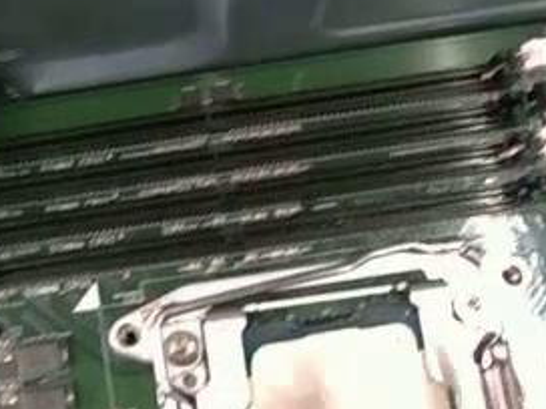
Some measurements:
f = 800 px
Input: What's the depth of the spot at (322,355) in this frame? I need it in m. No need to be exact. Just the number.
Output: 0.19
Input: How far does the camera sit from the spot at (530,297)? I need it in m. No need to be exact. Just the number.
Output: 0.20
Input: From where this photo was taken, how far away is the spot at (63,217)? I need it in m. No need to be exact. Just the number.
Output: 0.19
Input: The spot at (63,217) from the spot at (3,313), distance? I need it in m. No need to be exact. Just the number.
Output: 0.03
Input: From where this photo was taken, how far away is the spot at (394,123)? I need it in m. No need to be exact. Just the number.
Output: 0.20
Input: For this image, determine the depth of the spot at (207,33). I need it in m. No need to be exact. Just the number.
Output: 0.19
